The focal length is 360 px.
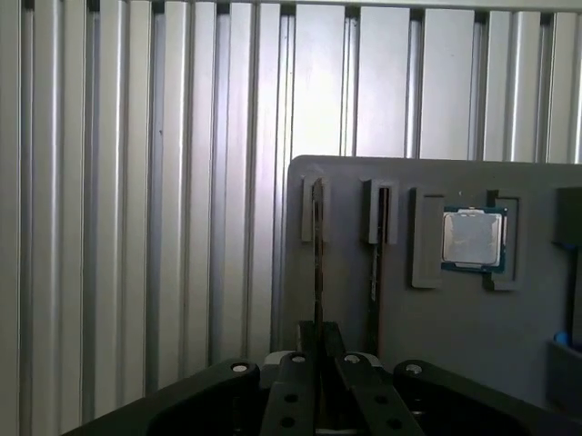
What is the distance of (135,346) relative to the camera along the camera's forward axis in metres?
0.221

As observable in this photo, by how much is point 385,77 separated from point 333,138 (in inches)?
1.90

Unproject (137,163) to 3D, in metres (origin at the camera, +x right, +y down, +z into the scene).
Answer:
(-0.094, -0.036, 0.219)

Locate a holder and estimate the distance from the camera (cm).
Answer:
[510, 345], 21.3 cm

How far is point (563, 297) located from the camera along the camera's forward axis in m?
0.212

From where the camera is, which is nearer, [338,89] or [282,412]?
[282,412]

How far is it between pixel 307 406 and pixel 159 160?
0.179 meters

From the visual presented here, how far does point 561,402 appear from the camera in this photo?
0.665ft

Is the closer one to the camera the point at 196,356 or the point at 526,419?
the point at 526,419

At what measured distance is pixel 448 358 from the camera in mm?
214

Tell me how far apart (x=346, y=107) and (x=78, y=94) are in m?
0.164

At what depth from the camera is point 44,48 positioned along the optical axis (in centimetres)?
21.8

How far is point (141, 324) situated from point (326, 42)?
8.13 inches

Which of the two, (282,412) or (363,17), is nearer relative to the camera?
(282,412)

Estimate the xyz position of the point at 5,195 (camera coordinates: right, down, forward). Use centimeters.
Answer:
(-17.7, -1.6, 21.9)

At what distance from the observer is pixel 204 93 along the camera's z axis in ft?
0.714

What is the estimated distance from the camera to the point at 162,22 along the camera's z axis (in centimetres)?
22.0

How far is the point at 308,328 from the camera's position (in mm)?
155
